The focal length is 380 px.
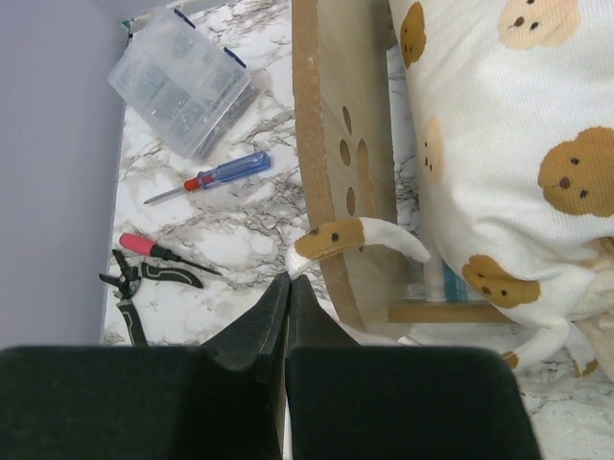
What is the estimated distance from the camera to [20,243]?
46.6 centimetres

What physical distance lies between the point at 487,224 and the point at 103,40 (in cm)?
66.6

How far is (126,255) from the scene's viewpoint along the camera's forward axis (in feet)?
1.732

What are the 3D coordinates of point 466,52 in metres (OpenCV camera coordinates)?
(0.081, -0.094, 0.192)

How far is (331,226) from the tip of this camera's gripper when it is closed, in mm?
27

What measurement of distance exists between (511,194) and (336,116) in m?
0.091

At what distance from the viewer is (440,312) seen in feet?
0.829

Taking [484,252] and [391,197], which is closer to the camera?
[484,252]

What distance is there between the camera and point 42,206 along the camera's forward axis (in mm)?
493

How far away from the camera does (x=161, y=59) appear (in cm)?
50.6

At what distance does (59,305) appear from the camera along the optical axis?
504 mm

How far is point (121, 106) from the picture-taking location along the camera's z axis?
62.0 centimetres

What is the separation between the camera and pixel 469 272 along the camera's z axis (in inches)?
7.85

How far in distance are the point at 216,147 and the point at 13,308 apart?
0.318m

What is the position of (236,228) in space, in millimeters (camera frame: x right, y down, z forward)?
(-92, -8, 468)

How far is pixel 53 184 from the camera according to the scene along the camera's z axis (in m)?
0.508

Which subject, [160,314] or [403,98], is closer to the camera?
[403,98]

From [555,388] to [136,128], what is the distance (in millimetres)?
606

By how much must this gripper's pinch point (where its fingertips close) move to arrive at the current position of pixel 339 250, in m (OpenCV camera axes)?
(0.019, -0.012, 0.007)

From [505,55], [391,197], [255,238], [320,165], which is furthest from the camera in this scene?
[255,238]

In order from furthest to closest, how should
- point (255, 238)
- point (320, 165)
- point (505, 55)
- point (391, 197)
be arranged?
point (255, 238) > point (391, 197) > point (505, 55) > point (320, 165)

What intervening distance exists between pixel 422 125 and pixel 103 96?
561 mm

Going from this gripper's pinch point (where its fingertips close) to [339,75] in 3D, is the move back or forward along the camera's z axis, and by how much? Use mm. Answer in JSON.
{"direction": "forward", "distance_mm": 38}

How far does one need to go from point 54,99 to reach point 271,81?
0.310 metres

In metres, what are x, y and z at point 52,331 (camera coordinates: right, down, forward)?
(-0.342, 0.128, 0.494)

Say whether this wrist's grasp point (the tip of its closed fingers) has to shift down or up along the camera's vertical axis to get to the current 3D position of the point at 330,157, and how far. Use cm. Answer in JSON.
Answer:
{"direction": "up", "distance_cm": 5.2}
